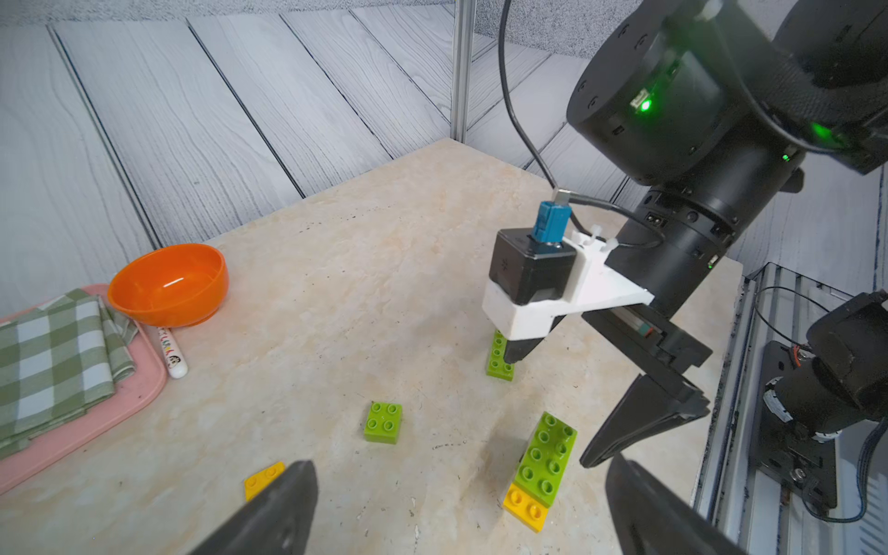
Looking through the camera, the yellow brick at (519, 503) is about 22.6 cm away.
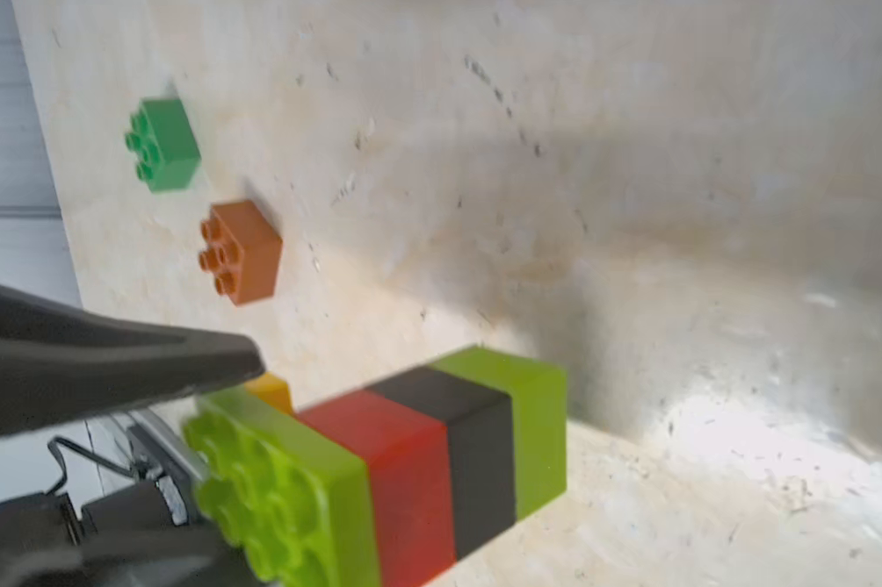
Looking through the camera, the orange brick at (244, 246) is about 24.6 cm away.
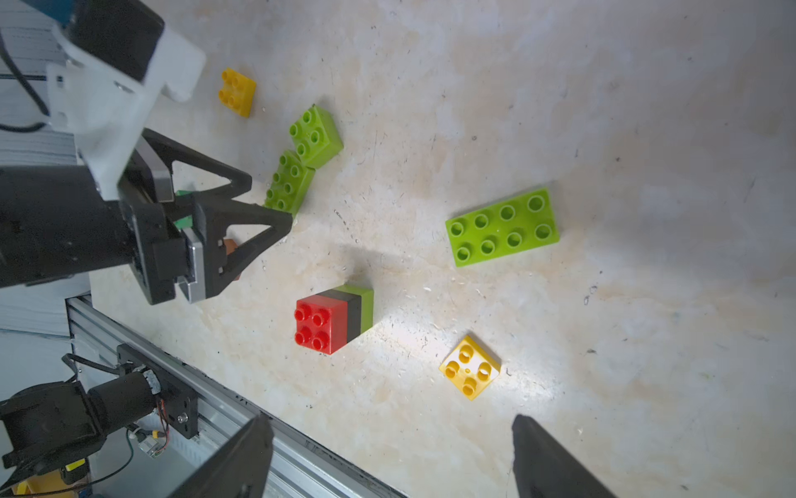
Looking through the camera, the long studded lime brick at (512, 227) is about 17.5 cm away.
